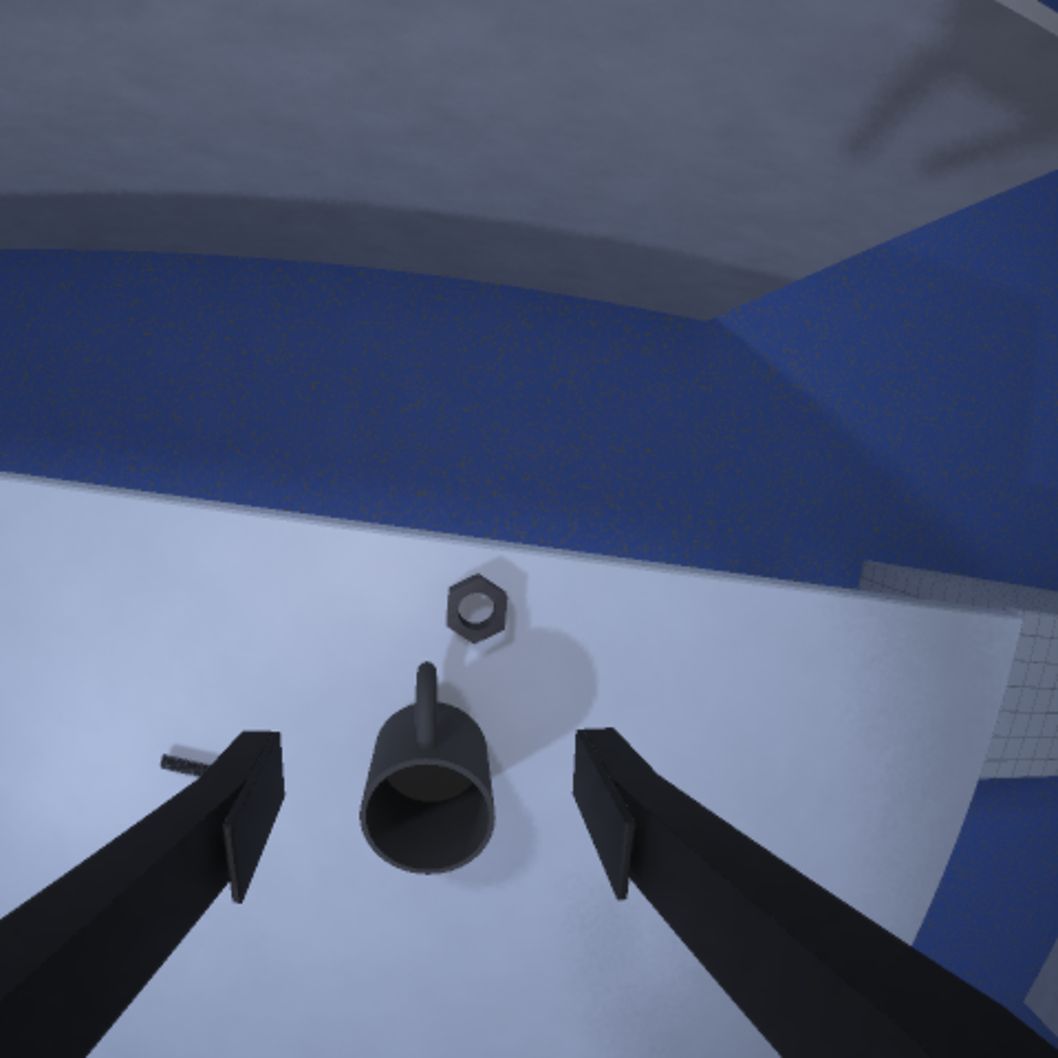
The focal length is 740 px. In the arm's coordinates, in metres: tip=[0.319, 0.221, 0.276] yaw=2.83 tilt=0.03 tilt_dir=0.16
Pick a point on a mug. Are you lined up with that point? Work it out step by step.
Mug: pixel (428, 799)
Where the gripper would land: (441, 543)
Offset right in the picture ≈ -0.007 m
Offset up in the picture ≈ -0.156 m
Picture right, in the arm's axes = (cos(yaw), sin(yaw)) = (cos(2.83), sin(2.83)) = (-0.952, 0.307)
Picture up, in the arm's axes = (-sin(yaw), cos(yaw)) = (-0.307, -0.952)
Move = offset right × picture right + offset up × picture up = -0.007 × (-0.952, 0.307) + (-0.156) × (-0.307, -0.952) = (0.055, 0.146) m
Goal = tip + move = (0.319, 0.221) + (0.055, 0.146) = (0.374, 0.367) m
Distance to move = √(0.055² + 0.146²) = 0.156 m
Lined up (within 0.02 m)? 0.156 ≥ 0.02, so no
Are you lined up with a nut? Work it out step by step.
Nut: pixel (477, 629)
Where the gripper would land: (441, 543)
Offset right in the picture ≈ 0.020 m
Offset up in the picture ≈ -0.046 m
Picture right, in the arm's axes = (cos(yaw), sin(yaw)) = (cos(2.83), sin(2.83)) = (-0.952, 0.307)
Picture up, in the arm's axes = (-sin(yaw), cos(yaw)) = (-0.307, -0.952)
Move = offset right × picture right + offset up × picture up = 0.020 × (-0.952, 0.307) + (-0.046) × (-0.307, -0.952) = (-0.005, 0.050) m
Goal = tip + move = (0.319, 0.221) + (-0.005, 0.050) = (0.314, 0.271) m
Distance to move = √((-0.005)² + 0.050²) = 0.050 m
Lined up (within 0.02 m)? 0.050 ≥ 0.02, so no
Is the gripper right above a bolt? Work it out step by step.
Bolt: pixel (181, 765)
Where the gripper would land: (441, 543)
Offset right in the picture ≈ -0.158 m
Offset up in the picture ≈ -0.137 m
Picture right, in the arm's axes = (cos(yaw), sin(yaw)) = (cos(2.83), sin(2.83)) = (-0.952, 0.307)
Picture up, in the arm's axes = (-sin(yaw), cos(yaw)) = (-0.307, -0.952)
Move = offset right × picture right + offset up × picture up = -0.158 × (-0.952, 0.307) + (-0.137) × (-0.307, -0.952) = (0.192, 0.082) m
Goal = tip + move = (0.319, 0.221) + (0.192, 0.082) = (0.511, 0.303) m
Distance to move = √(0.192² + 0.082²) = 0.209 m
Lined up (within 0.02 m)? 0.209 ≥ 0.02, so no
